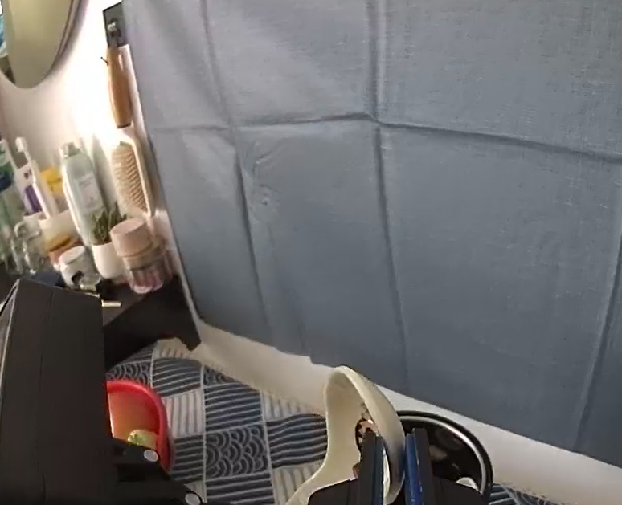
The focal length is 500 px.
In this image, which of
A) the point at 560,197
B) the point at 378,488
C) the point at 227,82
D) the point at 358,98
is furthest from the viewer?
the point at 227,82

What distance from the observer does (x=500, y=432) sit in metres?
0.470

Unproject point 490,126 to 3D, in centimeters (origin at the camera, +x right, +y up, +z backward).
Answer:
(13.1, 9.8, -34.6)

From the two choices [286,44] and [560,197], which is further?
[286,44]

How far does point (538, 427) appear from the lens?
0.435 m

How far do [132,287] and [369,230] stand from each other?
0.431 metres

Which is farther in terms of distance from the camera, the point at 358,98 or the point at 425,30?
the point at 358,98

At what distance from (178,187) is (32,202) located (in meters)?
0.459

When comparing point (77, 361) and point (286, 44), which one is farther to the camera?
point (286, 44)

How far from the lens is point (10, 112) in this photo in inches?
36.97

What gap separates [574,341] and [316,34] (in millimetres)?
349

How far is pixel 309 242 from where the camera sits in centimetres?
52.8

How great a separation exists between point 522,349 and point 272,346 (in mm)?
360

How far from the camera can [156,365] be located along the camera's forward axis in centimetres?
66.0

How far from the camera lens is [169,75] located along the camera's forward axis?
56.3cm

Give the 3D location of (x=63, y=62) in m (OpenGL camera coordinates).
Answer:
(-0.420, 0.329, -0.715)

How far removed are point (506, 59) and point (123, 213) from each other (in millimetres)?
621

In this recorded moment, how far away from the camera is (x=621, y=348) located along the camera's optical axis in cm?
34.0

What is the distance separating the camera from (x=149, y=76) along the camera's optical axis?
0.590m

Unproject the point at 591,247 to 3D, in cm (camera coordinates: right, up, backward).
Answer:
(20.7, 0.9, -32.8)

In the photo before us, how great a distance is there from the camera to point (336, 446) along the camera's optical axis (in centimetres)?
14.8

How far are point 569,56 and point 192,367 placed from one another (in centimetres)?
57.1

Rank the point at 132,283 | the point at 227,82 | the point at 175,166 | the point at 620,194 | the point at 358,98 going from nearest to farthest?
the point at 620,194, the point at 358,98, the point at 227,82, the point at 175,166, the point at 132,283
